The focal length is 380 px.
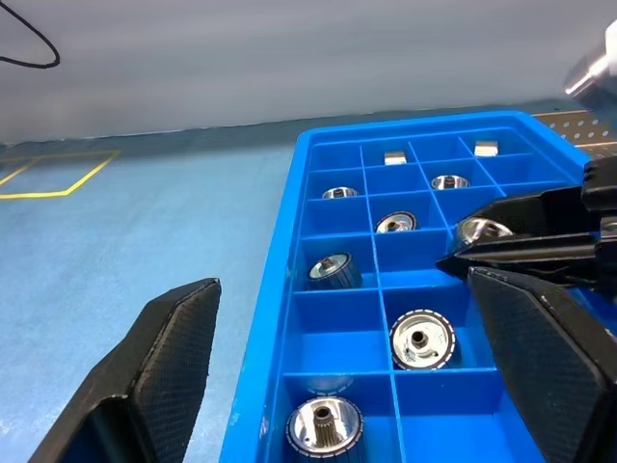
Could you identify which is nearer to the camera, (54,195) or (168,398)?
(168,398)

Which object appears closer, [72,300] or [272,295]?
[272,295]

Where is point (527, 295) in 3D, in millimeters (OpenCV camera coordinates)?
(44, 13, 77)

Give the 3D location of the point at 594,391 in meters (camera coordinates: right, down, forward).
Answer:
(0.045, 0.025, 0.060)

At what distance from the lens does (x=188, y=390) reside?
0.257 ft

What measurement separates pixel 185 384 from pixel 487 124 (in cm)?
36.1

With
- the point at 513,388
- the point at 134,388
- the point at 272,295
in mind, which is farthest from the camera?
the point at 272,295

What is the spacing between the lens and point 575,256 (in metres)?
0.158

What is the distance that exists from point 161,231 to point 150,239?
1.5cm

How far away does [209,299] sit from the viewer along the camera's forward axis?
94 millimetres

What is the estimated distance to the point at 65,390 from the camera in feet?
0.906

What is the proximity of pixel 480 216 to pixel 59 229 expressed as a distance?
0.469 meters

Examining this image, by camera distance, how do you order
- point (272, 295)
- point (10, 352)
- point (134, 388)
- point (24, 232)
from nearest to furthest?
point (134, 388), point (272, 295), point (10, 352), point (24, 232)

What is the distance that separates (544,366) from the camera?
2.91 inches

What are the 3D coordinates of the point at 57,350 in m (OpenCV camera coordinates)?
(-0.207, 0.095, 0.307)

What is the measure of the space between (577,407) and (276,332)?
0.447 feet

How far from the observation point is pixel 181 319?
77mm

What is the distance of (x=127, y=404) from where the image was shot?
59 mm

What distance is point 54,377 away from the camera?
286 mm

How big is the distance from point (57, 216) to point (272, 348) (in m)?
0.439

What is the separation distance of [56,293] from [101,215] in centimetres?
13.5

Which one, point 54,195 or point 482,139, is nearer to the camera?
point 482,139

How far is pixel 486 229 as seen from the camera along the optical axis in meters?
0.205
